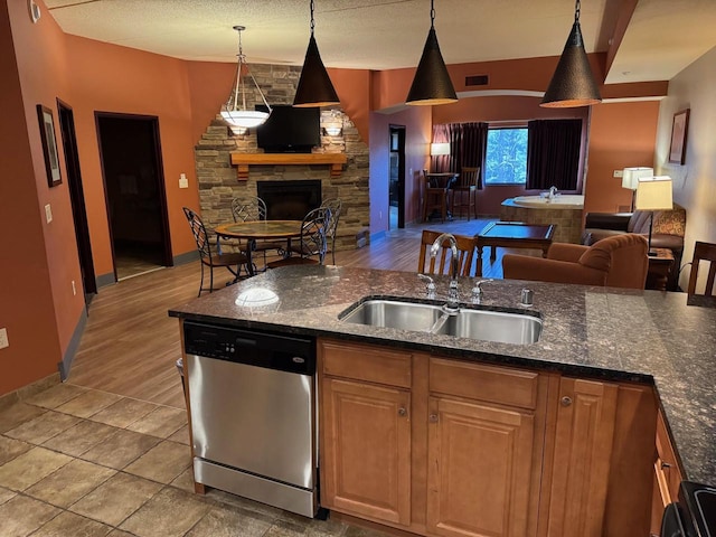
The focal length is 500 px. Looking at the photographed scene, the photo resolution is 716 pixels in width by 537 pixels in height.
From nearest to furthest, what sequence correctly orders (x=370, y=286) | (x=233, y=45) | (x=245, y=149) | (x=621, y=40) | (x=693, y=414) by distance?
1. (x=693, y=414)
2. (x=370, y=286)
3. (x=621, y=40)
4. (x=233, y=45)
5. (x=245, y=149)

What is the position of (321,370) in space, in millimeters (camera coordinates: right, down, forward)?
(-139, 390, 1911)

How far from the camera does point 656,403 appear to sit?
147cm

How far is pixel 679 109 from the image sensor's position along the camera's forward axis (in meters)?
5.81

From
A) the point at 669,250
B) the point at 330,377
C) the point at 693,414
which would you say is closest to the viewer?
the point at 693,414

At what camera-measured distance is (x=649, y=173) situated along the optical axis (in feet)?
20.3

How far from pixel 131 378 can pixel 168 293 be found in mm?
2222

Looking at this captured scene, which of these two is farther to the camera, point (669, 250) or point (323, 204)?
point (323, 204)

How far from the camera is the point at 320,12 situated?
4496 millimetres

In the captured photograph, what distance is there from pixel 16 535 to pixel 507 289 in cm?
235

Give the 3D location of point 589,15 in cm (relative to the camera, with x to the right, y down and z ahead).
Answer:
(212, -233, 460)

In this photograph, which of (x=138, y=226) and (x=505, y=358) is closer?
(x=505, y=358)

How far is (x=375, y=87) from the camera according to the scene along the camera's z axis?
25.9ft

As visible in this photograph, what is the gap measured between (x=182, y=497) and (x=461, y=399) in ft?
4.63

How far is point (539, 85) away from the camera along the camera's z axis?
22.2 feet

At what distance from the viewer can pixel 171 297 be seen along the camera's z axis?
18.0 ft

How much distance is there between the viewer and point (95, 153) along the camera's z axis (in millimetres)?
5695

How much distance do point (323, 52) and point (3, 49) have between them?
3.94 metres

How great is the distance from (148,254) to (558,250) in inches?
235

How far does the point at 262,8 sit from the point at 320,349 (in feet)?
12.0

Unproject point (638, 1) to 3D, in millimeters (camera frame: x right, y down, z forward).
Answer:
(1677, -1597, 3000)

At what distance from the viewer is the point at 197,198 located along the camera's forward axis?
288 inches

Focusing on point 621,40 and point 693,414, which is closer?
point 693,414
